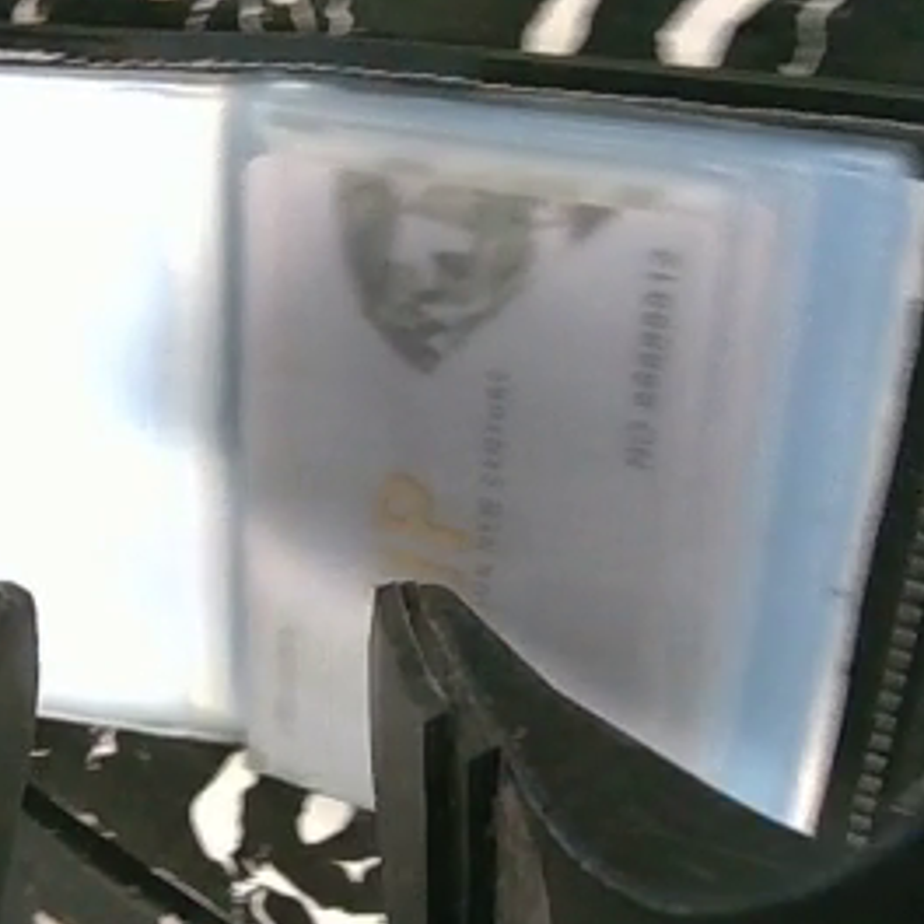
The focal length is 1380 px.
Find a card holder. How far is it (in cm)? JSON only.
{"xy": [299, 323], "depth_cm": 16.2}
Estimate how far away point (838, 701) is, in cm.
15.9
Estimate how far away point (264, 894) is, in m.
0.224
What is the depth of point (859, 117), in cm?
13.7
